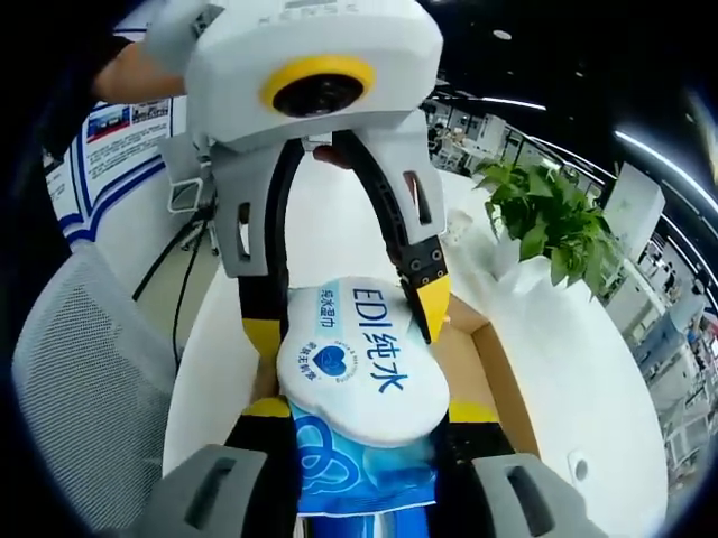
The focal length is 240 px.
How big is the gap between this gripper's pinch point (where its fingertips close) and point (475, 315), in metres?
0.241

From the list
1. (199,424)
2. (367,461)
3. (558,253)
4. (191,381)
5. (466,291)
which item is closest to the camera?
(367,461)

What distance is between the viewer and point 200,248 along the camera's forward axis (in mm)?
1573

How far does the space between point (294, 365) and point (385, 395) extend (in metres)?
0.039

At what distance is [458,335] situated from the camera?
12.43 inches

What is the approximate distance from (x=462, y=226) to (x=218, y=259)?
1.708m

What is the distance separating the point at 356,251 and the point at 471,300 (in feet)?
0.850

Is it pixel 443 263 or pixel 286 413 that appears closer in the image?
pixel 286 413

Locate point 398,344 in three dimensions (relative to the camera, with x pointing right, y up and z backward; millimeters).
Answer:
(13, -26, -107)

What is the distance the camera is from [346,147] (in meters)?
0.095

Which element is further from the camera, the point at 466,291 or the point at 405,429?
the point at 466,291

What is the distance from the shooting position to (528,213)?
374 millimetres

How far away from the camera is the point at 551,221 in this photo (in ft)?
1.133

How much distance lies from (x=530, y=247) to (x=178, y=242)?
2.265 metres

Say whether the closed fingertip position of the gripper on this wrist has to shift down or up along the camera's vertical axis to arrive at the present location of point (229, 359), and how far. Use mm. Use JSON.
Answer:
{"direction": "down", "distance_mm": 39}

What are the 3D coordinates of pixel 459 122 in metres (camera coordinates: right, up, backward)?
(2.327, 4.343, -4.766)

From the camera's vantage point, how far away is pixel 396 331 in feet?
0.374

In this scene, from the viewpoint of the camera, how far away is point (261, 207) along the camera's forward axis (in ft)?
0.298

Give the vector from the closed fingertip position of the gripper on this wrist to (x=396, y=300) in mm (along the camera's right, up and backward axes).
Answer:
(4, 48, -7)

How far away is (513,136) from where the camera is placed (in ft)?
14.022

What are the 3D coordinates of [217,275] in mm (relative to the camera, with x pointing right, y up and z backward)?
(-282, 24, -370)

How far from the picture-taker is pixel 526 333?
40.1 centimetres

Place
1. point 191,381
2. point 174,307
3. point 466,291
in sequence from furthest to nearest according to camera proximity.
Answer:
1. point 174,307
2. point 466,291
3. point 191,381

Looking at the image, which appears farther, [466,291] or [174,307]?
[174,307]

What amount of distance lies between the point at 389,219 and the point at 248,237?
6.5cm

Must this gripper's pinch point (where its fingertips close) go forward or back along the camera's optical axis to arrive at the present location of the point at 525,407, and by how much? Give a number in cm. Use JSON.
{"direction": "forward", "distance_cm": 10.1}

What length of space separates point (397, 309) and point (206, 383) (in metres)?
0.268
